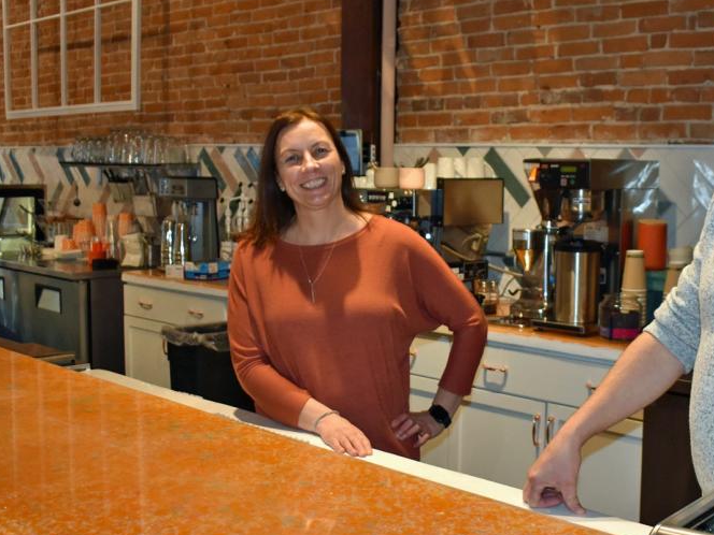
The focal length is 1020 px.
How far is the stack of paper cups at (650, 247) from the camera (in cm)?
418.0
